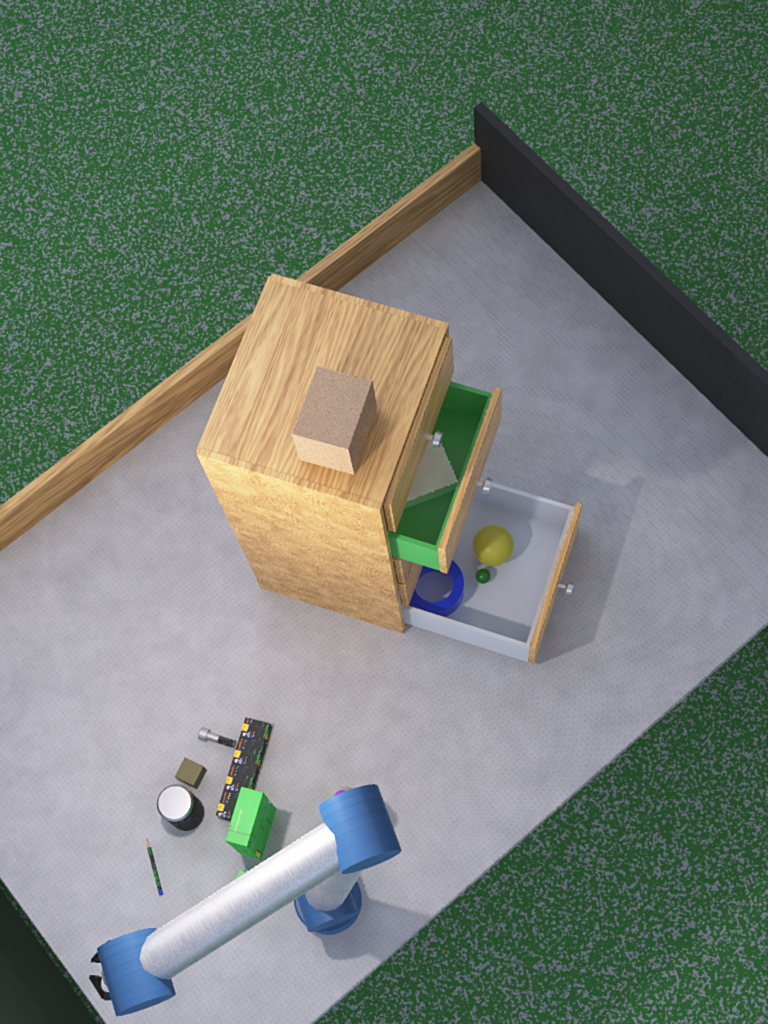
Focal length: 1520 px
Is distance camera to the cube seen at <190, 773> smaller than 22 ft?
(1) No
(2) Yes

(2)

How far away from the viewer does the box seen at <244, 764> sit?
(1) 15.8 ft
(2) 26.9 ft
(3) 9.3 ft
(4) 5.4 ft

(3)

For this image, determine the depth of the spot at pixel <10, 889>.
(1) 9.2 ft
(2) 15.1 ft

(1)

Let me know the depth of the spot at pixel <757, 383>.
(1) 9.2 ft
(2) 4.6 ft
(3) 1.1 ft
(4) 2.2 ft

(1)

Estimate the distance between the camera and the spot at pixel <469, 380>.
(1) 3.7 ft
(2) 10.2 ft
(3) 16.9 ft
(4) 6.1 ft

(2)

What's the range from the camera to the spot at pixel <512, 645>?
(1) 9.2 ft
(2) 4.7 ft

(1)

